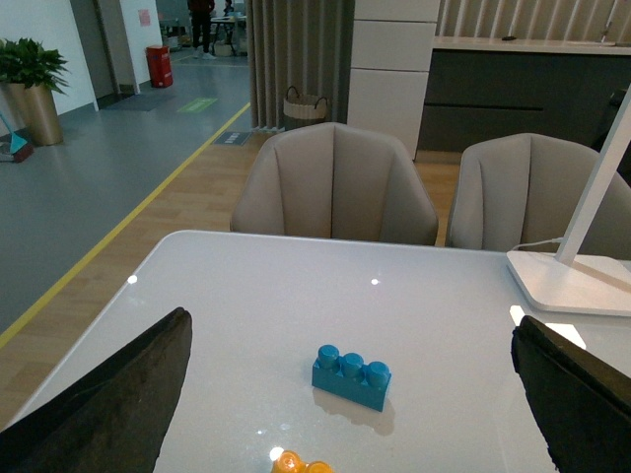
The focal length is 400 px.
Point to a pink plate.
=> No pink plate visible
From where this photo was taken, how far away is the blue brick in cm? Roughly is fine. Digits only.
=> 46
